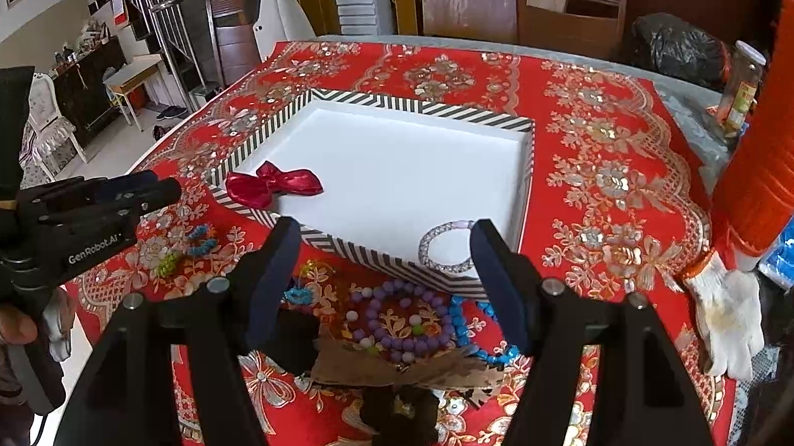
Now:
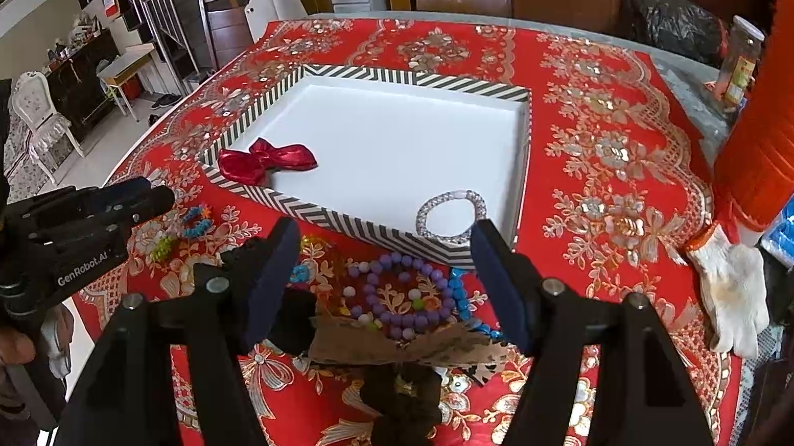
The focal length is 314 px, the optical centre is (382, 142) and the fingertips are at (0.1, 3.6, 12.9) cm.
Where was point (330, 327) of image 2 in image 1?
[332, 349]
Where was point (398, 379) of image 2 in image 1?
[396, 400]
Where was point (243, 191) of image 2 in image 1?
[250, 213]
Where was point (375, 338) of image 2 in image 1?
[375, 361]
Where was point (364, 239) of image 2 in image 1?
[367, 266]
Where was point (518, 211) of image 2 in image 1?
[518, 241]
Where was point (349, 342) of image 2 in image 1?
[350, 364]
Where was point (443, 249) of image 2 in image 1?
[444, 278]
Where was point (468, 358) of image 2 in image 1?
[465, 382]
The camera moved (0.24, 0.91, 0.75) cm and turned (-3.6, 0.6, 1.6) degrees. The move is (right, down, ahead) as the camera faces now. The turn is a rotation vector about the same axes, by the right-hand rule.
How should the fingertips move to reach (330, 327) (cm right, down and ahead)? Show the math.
Match in image 1: (332, 349)
Lens distortion: too large to triangulate
Estimated depth ≈ 18.0 cm
Right of the camera ≈ -3.5 cm
Down from the camera ≈ 12.3 cm
From the fingertips = (right, down, depth) - fingertips = (-3.5, 12.3, 18.0) - (0.1, 3.6, 12.9) = (-3.6, 8.7, 5.1) cm
Between the fingers? no
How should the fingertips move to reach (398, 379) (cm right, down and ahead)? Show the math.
Match in image 1: (396, 400)
Lens distortion: too large to triangulate
Estimated depth ≈ 15.7 cm
Right of the camera ≈ 1.0 cm
Down from the camera ≈ 15.2 cm
From the fingertips = (right, down, depth) - fingertips = (1.0, 15.2, 15.7) - (0.1, 3.6, 12.9) = (0.9, 11.6, 2.8) cm
Between the fingers? no
